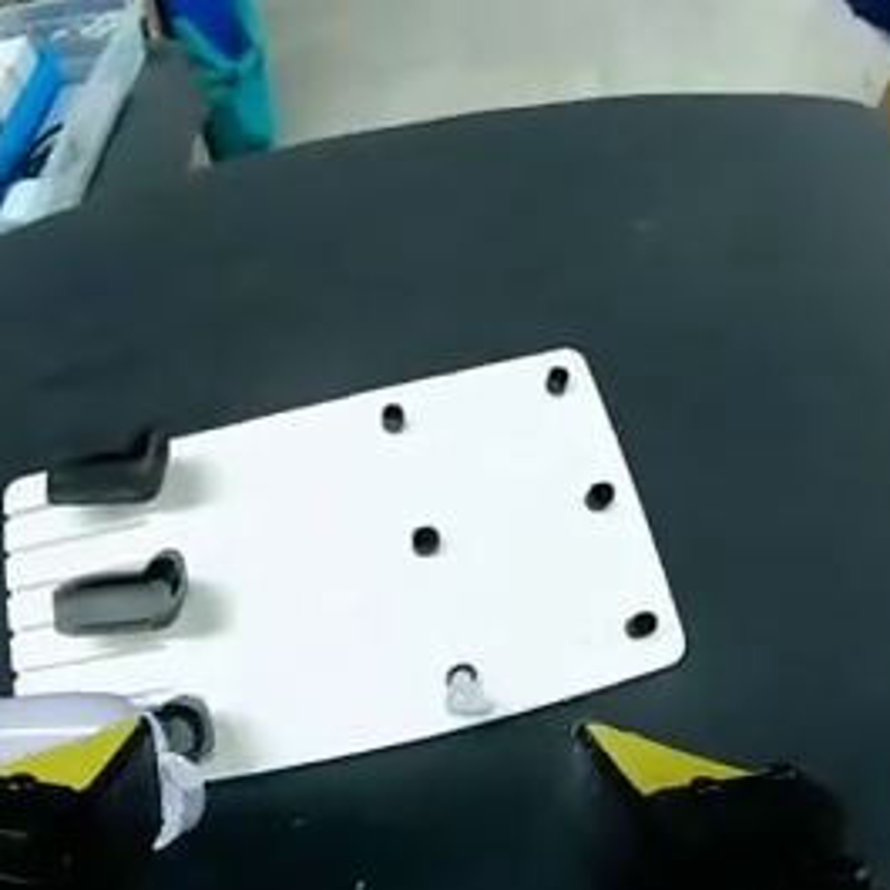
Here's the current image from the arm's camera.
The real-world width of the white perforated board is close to 15.5 centimetres.
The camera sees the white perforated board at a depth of 29.4 centimetres.
